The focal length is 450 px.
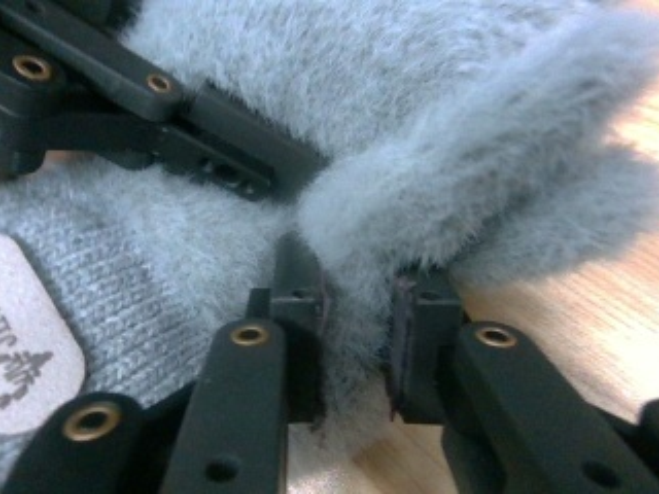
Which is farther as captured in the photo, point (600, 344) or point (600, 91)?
point (600, 344)

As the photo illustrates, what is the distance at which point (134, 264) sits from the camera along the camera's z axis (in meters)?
0.111

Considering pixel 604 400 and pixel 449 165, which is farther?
pixel 604 400

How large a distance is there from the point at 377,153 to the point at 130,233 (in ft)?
0.232

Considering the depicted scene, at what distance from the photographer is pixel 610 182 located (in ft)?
0.284

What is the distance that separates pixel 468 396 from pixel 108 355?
0.243 ft

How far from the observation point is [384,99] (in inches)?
4.34

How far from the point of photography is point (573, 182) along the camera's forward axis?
8.7cm

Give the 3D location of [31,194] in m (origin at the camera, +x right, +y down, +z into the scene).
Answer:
(-0.087, -0.015, 0.126)

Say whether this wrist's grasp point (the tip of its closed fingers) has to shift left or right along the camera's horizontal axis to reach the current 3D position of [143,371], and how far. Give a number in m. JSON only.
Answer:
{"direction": "left", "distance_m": 0.043}

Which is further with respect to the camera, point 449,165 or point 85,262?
point 85,262

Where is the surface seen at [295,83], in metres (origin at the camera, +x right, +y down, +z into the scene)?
(-0.008, -0.038, 0.102)

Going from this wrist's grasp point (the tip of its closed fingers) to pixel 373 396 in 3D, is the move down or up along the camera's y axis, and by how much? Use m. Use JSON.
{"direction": "down", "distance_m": 0.024}

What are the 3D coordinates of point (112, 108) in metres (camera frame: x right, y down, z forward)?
(-0.046, -0.030, 0.092)

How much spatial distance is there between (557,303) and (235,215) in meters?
0.084

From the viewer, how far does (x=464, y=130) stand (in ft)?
0.269

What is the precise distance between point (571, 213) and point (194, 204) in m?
0.087

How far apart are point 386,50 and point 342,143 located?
3.0 centimetres

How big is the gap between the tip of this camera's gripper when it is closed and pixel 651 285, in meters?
0.078

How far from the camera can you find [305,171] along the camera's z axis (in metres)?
0.094

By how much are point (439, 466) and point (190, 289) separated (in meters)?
0.073

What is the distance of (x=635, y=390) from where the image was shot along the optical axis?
0.353 feet

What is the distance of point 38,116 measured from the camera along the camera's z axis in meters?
0.079

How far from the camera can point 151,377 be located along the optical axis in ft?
0.313

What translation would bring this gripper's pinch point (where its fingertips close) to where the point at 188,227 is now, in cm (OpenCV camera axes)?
(-3.8, -1.1, 0.0)
